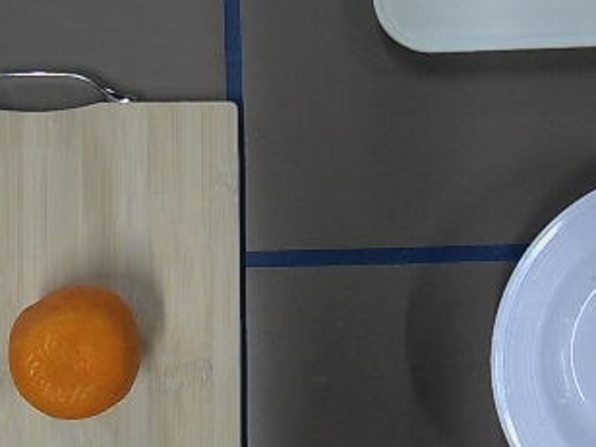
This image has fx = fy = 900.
Prompt: Is the orange at pixel x=76, y=345 small enough across to fit between gripper fingers set to 12 centimetres?
[1] No
[2] Yes
Response: [2]

Prompt: Choose right or left: which way should the orange at pixel x=76, y=345 move to be centred horizontally in this photo?
[1] left
[2] right
Response: [2]

